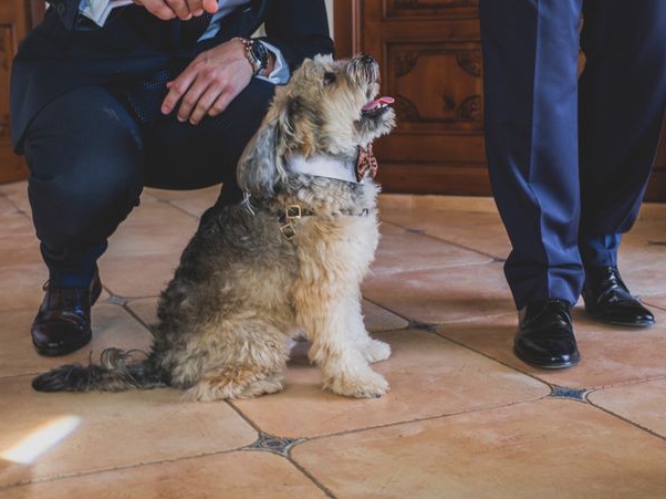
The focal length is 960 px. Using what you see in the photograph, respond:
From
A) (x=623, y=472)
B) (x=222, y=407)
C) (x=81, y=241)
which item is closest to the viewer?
(x=623, y=472)

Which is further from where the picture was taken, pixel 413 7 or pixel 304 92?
pixel 413 7

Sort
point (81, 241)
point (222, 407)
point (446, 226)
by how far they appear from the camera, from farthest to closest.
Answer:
point (446, 226) → point (81, 241) → point (222, 407)

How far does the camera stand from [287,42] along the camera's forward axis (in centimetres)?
252

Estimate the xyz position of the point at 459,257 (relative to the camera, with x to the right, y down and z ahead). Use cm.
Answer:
(43, 3, 327)

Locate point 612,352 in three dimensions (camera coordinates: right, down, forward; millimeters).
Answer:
(636, 234, 2179)

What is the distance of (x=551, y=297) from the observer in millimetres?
2214

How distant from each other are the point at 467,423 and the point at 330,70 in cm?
76

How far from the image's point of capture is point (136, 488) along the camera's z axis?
60.3 inches

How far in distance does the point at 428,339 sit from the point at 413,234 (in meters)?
1.40

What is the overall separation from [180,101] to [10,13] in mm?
3418

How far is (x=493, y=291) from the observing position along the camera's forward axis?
9.12 ft

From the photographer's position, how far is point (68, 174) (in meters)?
2.21

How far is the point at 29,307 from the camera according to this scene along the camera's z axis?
8.97ft

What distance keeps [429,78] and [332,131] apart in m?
2.42

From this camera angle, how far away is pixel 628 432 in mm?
1716

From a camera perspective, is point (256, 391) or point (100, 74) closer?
point (256, 391)

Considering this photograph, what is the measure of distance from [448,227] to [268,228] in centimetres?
197

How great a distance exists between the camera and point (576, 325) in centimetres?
240

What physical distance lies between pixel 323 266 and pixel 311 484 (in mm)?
516

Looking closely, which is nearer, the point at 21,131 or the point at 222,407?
the point at 222,407

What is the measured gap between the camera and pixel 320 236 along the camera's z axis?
6.34 ft

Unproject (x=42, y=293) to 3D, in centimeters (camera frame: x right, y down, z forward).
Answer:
(-88, 13, 290)
